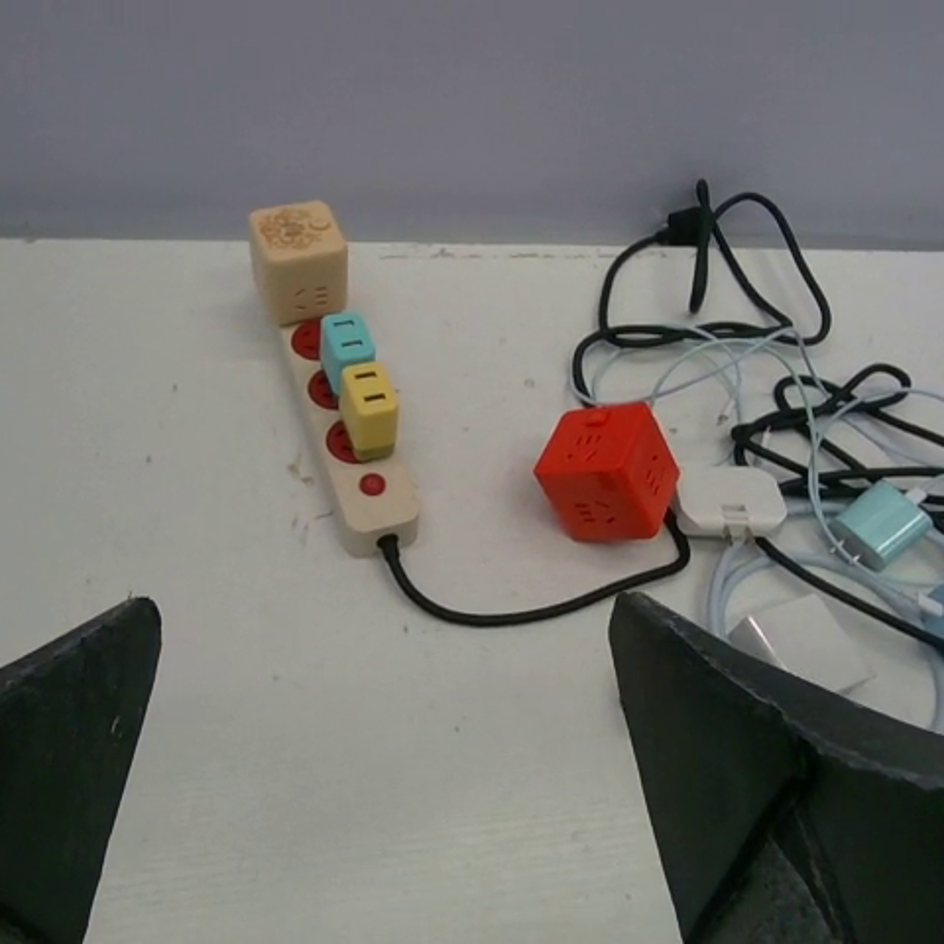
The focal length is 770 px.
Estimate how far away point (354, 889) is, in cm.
35.9
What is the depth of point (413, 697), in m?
0.415
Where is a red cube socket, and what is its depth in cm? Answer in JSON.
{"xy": [606, 471], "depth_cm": 42.3}
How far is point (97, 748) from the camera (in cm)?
11.7
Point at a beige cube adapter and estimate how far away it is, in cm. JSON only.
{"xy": [295, 240], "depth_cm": 48.8}
